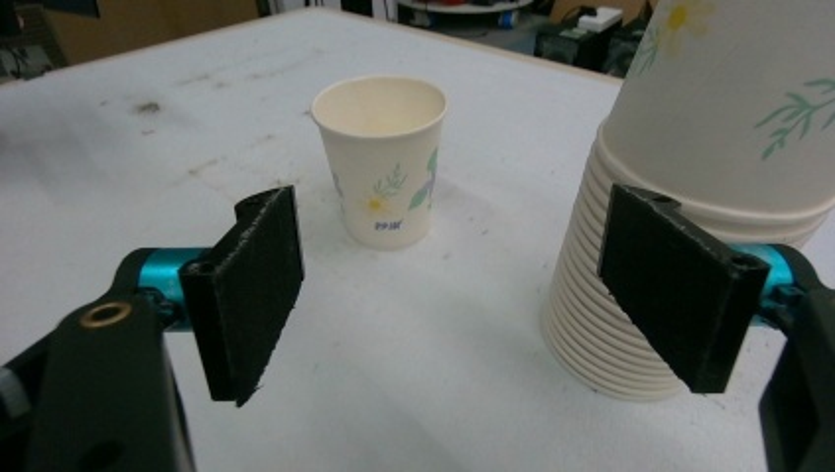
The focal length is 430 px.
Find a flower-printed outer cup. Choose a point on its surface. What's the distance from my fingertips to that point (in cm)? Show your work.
Where the fingertips would meet: at (451, 260), depth ≈ 11.2 cm
Flower-printed outer cup: at (379, 113), depth ≈ 25.3 cm
Ahead = object depth − fingertip depth = 25.3 − 11.2 = 14.1 cm
Right of the fingertips ≈ -3.1 cm
Down from the fingertips ≈ -7.9 cm
Total distance = √(ahead² + right² + down²) = √(14.1² + (-3.1)² + (-7.9)²) = 16.5 cm
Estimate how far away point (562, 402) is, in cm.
18.1
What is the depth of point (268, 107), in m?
0.40
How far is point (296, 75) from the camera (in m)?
0.47
